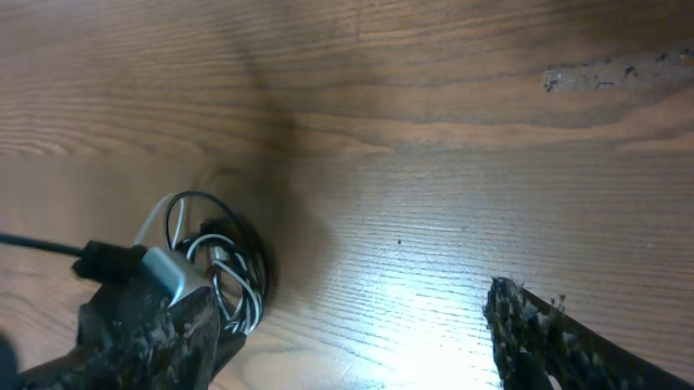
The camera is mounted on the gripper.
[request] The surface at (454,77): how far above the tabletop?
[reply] about 0cm
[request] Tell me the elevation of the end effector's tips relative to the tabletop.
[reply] about 18cm
